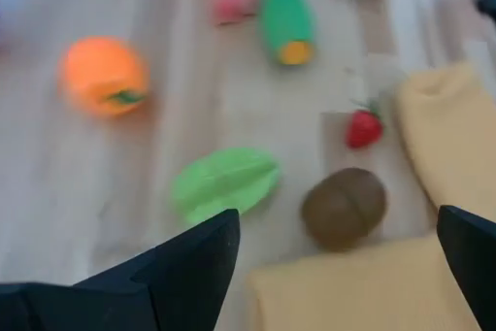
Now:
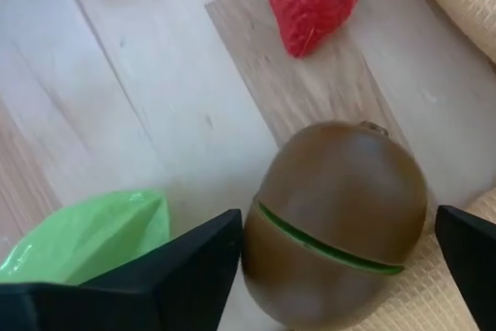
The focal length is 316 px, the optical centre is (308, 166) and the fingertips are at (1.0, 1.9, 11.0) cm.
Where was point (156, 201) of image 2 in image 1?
[271, 164]
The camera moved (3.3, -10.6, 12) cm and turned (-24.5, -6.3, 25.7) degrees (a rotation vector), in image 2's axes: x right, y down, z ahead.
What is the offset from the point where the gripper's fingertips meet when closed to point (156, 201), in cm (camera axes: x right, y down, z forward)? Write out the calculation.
In image 1: (271, 164)
Lens distortion: small
With the camera's turn undone = (271, 164) rotated by (24.5, 6.3, -25.7) degrees = (275, 36)
Shift in y = 36 - 201 = -165 px
Pixels from centre = 36 - 166 = -130 px
Depth = (focal length * move down - pixels from centre * move ahead) / shift = (316 * (-10.6) - (-130) * 12) / (-165) = (-3349.6 - (-1560)) / (-165) = -1789.6 / (-165) = 10.8 cm
Right of the camera = (x - centre x) * depth / focal length = (156 - 308) * 10.8 / 316 = -5.2 cm
Down from the camera = (y - centre y) * depth / focal length = (201 - 166) * 10.8 / 316 = 1.2 cm
Offset = (right, down, depth) - fingertips = (-5.2, 1.2, 10.8) - (1.0, 1.9, 11.0) = (-6.2, -0.7, -0.2) cm
Would closing now pinch that exact spot? no
